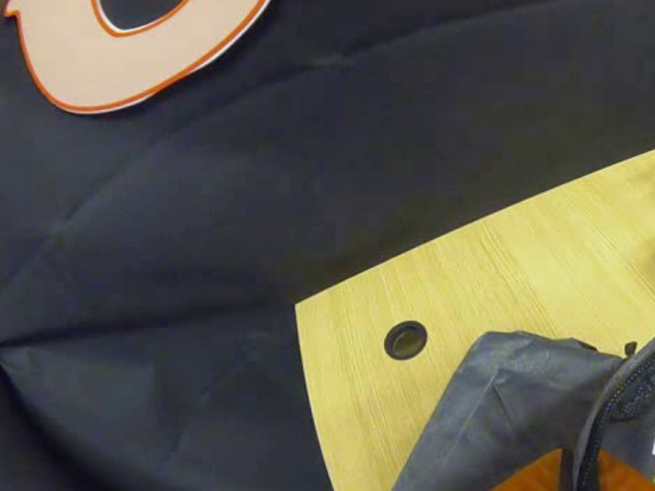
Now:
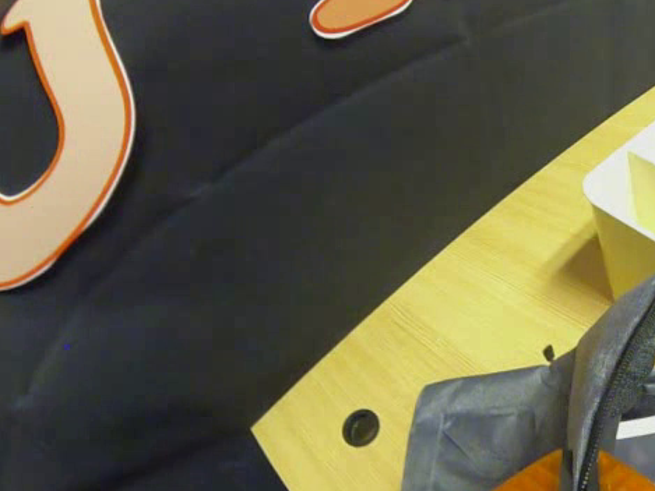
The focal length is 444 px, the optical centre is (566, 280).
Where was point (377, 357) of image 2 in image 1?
[450, 273]
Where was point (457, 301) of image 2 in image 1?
[551, 247]
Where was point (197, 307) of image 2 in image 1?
[283, 176]
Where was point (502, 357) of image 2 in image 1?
[577, 318]
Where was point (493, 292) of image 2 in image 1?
[591, 249]
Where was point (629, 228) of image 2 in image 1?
out of view
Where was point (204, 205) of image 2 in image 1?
[324, 78]
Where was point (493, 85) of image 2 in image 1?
out of view
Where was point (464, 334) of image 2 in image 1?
[544, 281]
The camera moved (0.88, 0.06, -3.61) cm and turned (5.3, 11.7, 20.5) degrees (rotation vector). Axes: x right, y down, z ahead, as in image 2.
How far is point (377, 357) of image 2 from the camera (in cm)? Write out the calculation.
Same point in image 1: (450, 273)
Lens distortion: too large to triangulate
Estimated depth ~ 56.4 cm
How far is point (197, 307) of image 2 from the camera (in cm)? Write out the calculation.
Same point in image 1: (283, 176)
Lens distortion: too large to triangulate
Estimated depth ~ 36.2 cm
